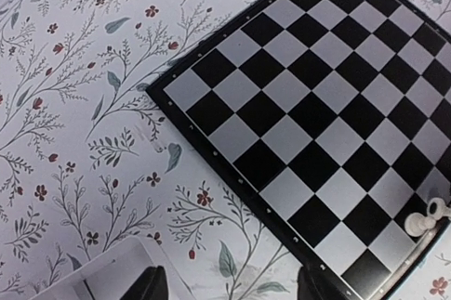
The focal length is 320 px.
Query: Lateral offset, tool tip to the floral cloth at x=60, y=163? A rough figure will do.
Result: Left by 7 in.
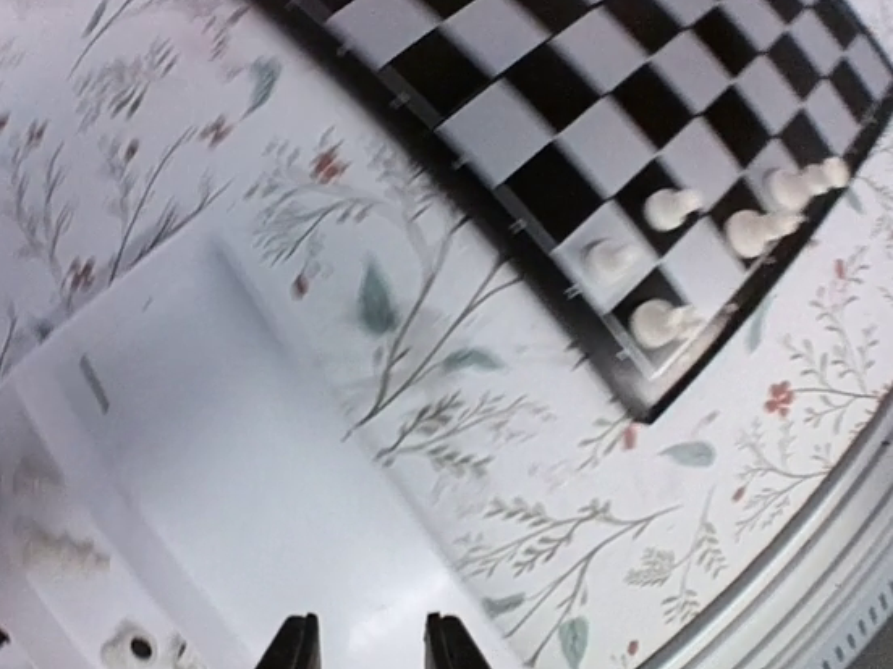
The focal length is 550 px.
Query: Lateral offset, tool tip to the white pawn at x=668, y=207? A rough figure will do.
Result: Right by 5 in.
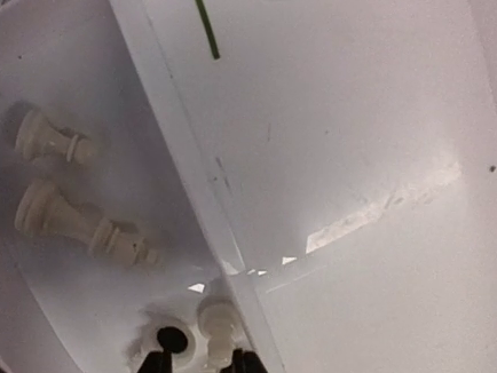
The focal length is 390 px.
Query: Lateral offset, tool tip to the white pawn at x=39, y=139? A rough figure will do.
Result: Left by 2 in.
